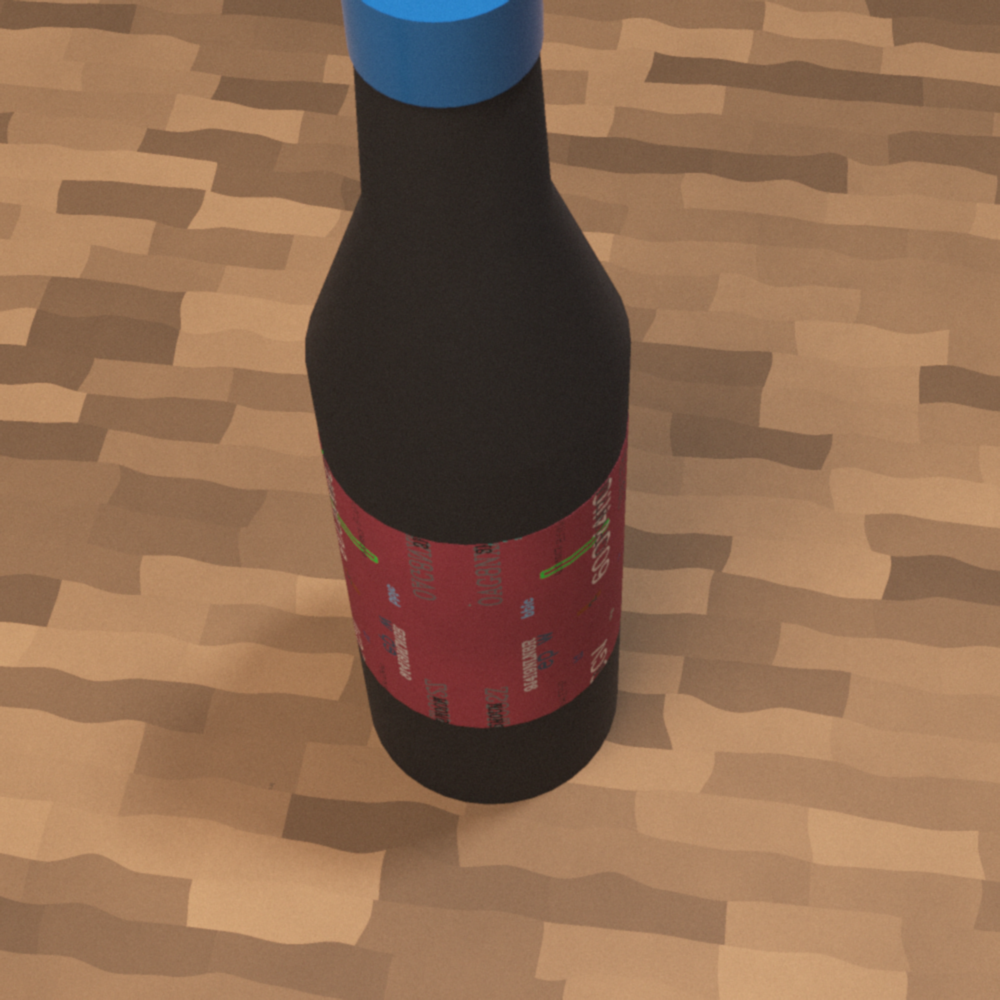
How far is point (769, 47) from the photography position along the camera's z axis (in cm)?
60.0

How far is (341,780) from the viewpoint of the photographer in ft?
1.56

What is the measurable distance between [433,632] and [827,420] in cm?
16.4

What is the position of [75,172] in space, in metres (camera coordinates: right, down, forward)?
(-0.122, -0.094, 0.582)

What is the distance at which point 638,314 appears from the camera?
547mm

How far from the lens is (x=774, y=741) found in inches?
18.76

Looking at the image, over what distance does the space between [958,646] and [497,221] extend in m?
0.22

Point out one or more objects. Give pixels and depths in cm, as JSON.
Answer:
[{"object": "bottle", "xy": [472, 411], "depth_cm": 34.6}]

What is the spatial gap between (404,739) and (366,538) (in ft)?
0.28

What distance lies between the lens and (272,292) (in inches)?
21.86

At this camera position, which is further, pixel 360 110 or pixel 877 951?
pixel 877 951

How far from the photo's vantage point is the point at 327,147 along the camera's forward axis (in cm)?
58.4

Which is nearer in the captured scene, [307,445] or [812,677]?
[812,677]

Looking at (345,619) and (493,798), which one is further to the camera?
(345,619)

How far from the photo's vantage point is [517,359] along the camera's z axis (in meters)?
0.34

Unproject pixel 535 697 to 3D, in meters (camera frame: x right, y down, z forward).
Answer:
(0.008, 0.042, 0.429)

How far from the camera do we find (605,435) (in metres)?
0.37

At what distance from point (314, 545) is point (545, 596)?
0.420 feet
